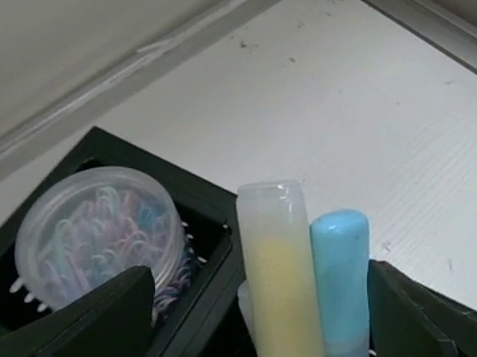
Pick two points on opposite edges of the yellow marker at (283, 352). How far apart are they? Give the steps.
Physical size ≈ 2.0 cm
Edges: (259, 356), (322, 348)
Size in pixels = √((322 - 259)² + (356 - 348)²) = 64 px
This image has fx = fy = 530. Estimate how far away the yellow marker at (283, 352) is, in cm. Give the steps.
Depth = focal length · physical size / size in pixels = 530 · 2.0 / 64 = 16.6 cm
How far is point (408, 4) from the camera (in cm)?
46.8
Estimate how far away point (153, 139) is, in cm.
39.1
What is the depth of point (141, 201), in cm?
18.9
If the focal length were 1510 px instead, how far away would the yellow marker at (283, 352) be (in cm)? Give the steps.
Depth = focal length · physical size / size in pixels = 1510 · 2.0 / 64 = 47.2 cm
